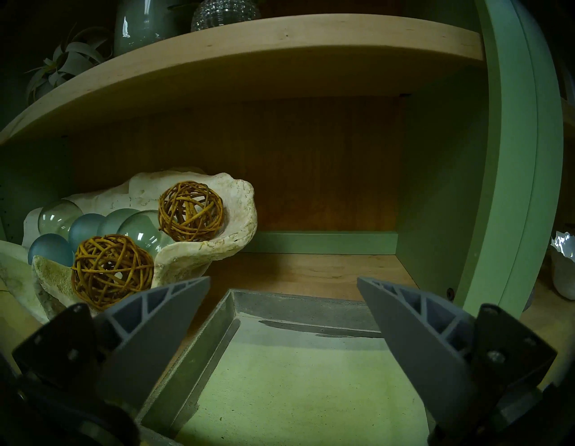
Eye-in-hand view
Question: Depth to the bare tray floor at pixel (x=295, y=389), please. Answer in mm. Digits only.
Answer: 217

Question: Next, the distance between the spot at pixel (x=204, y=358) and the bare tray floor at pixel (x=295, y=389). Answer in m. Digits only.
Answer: 0.111

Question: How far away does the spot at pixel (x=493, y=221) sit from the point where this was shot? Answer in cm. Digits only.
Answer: 16.8

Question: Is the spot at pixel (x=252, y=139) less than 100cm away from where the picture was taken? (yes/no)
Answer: Yes.

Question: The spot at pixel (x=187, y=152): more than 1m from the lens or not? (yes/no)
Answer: No.

